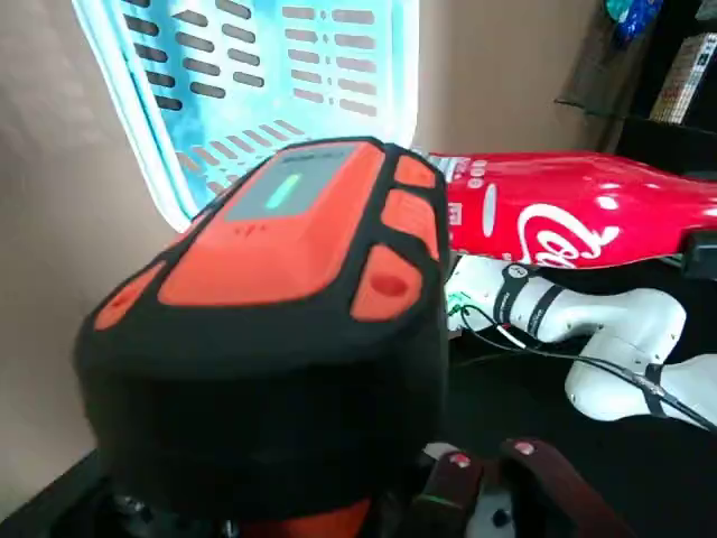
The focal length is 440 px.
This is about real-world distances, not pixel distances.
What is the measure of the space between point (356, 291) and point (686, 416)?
2.594 feet

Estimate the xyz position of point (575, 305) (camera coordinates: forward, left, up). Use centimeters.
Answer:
(78.1, -38.8, -5.4)

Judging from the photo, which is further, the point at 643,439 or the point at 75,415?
the point at 643,439

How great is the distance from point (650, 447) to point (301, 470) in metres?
0.83

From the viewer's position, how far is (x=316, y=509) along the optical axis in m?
0.06

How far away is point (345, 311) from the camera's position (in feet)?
0.20

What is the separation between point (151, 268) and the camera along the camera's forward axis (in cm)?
7.9

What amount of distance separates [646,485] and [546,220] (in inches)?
27.44

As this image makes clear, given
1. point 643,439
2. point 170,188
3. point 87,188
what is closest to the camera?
point 170,188

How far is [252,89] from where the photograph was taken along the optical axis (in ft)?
1.53

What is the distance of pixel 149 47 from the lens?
1.276 feet

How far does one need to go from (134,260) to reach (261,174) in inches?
16.46

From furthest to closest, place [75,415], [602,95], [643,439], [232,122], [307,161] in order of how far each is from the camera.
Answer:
[602,95] → [643,439] → [75,415] → [232,122] → [307,161]

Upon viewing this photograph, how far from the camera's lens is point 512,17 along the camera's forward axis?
2.278 ft

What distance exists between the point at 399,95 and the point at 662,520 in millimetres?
712

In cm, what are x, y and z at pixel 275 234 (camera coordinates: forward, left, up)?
(8.0, 1.6, 0.7)

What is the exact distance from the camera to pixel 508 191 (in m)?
0.20

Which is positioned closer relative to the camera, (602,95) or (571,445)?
(571,445)

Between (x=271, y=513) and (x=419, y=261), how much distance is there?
0.04 meters

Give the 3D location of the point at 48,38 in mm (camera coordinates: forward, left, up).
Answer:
(342, 247, 187)

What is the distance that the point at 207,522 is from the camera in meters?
0.09

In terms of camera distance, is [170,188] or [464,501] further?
[170,188]

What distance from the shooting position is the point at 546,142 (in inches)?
37.43
